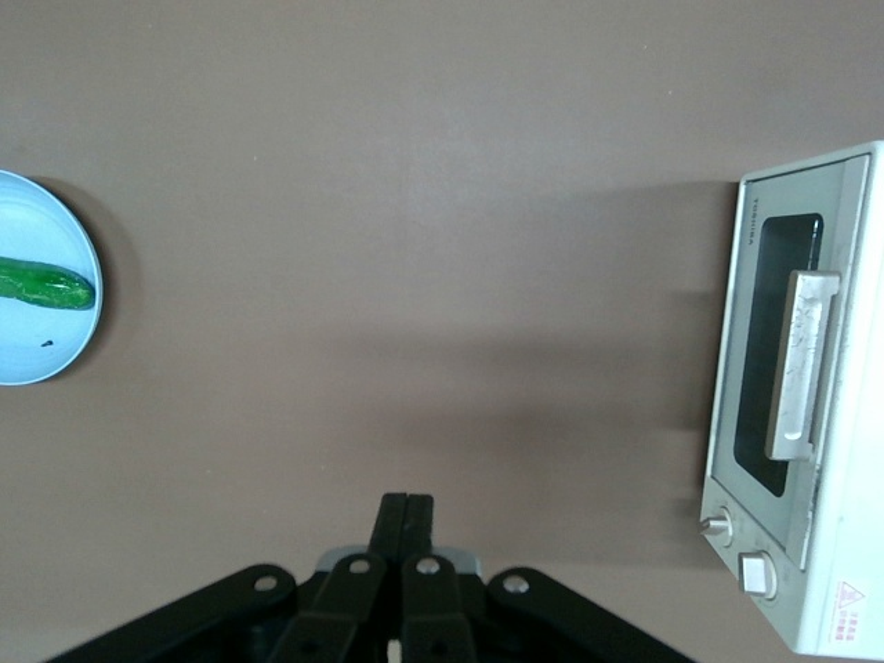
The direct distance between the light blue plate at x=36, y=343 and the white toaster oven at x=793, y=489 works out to 75.8 cm.
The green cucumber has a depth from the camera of 55.4 cm.
